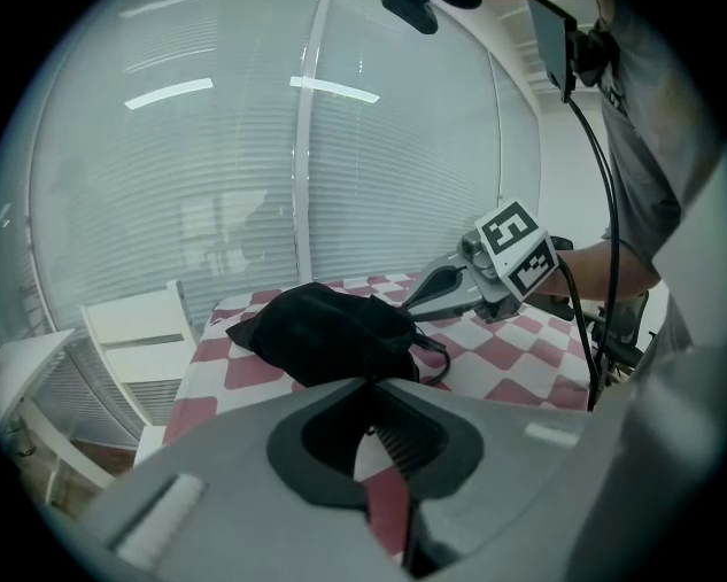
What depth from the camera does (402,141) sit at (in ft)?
1.585

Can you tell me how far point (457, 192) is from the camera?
2.166 ft

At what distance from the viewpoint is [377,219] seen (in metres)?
0.552

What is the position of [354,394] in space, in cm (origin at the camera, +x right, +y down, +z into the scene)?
(-0.5, 5.8, 8.8)

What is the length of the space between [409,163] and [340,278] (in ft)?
1.567

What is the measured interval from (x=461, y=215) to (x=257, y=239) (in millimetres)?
831

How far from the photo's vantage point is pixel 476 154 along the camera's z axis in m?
0.630

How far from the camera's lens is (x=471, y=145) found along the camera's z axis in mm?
601

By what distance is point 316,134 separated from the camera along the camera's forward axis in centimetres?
38.0

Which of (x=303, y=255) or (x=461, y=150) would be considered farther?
(x=461, y=150)

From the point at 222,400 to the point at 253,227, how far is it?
0.405m

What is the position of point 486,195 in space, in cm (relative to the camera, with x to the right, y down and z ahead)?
(66.7, -52.4, 75.4)

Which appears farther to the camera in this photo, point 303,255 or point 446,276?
point 303,255

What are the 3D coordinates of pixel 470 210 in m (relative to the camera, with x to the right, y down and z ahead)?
(0.529, -0.403, 0.734)

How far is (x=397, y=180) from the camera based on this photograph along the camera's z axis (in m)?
0.531

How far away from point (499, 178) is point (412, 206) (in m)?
0.736

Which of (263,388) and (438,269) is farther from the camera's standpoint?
(438,269)

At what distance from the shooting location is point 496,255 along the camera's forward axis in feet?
0.481

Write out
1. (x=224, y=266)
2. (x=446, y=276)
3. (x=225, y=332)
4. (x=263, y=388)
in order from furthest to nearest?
(x=224, y=266) > (x=225, y=332) > (x=446, y=276) > (x=263, y=388)

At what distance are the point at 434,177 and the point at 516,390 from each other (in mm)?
726

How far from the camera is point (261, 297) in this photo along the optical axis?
0.416 m

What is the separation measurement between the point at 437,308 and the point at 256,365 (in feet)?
0.835

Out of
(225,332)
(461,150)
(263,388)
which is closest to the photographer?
(263,388)
